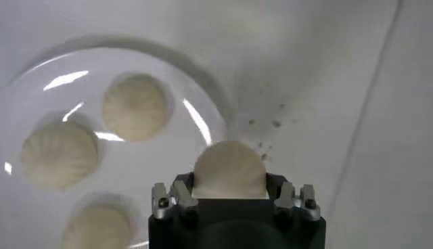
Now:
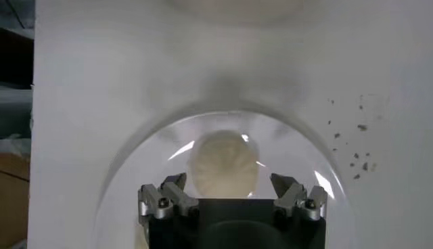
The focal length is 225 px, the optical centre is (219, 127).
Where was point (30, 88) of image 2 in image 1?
out of view
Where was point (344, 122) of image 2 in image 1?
[263, 113]
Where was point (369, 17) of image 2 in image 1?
[324, 31]
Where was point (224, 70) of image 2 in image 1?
[174, 23]
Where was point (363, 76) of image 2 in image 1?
[296, 81]
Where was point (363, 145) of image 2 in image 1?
[270, 139]
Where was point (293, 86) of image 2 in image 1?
[231, 64]
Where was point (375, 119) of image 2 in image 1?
[290, 121]
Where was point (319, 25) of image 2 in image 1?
[278, 19]
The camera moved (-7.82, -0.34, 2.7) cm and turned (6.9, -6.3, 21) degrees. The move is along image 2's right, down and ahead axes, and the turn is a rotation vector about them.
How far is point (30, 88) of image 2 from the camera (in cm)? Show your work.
Match in image 1: out of view, so can't triangulate
Depth by eye ~ 74.5 cm
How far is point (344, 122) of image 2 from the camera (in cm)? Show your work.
Match in image 1: (263, 113)
Lens distortion: small
Without the rotation = (263, 113) rotated by (-6.9, 6.3, -21) degrees = (285, 120)
Parallax in x = 285 - 344 = -59 px
Pixels from centre = 285 - 219 = 66 px
Depth = (focal length * move right - pixels from centre * move ahead) / parallax = (225 * (-7.82) - 66 * 2.7) / (-59) = (-1759.5 - 178.2) / (-59) = -1937.7 / (-59) = 32.8 cm
